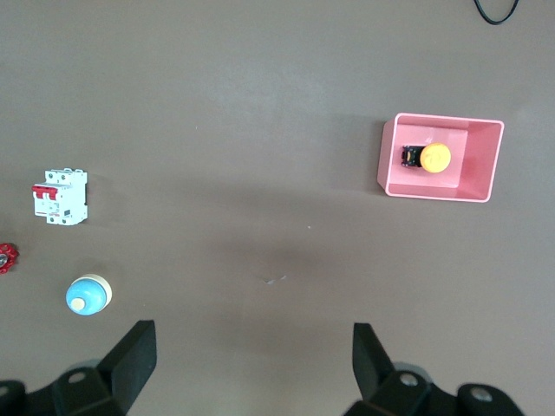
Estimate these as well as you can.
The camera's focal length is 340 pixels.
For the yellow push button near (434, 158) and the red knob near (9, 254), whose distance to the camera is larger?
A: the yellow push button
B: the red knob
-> B
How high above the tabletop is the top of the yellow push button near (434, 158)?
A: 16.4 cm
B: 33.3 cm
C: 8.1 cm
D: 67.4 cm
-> C
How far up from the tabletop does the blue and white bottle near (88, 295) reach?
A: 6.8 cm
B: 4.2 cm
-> B
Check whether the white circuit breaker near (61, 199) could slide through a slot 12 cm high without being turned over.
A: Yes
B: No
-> A
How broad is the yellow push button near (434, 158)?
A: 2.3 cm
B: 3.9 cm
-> B
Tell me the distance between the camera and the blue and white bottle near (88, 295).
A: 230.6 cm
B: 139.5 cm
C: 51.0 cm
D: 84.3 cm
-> C
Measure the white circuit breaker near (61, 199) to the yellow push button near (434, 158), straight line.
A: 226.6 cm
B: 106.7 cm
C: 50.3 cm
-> C
